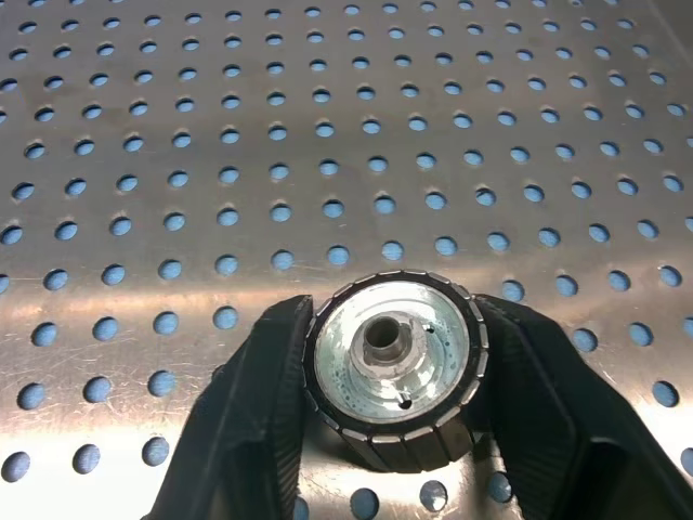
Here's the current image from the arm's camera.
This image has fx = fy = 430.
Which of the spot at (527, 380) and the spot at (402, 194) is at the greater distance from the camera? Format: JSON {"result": "spot at (402, 194)"}
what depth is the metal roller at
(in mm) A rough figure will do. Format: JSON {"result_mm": 85}
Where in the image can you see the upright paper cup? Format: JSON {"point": null}
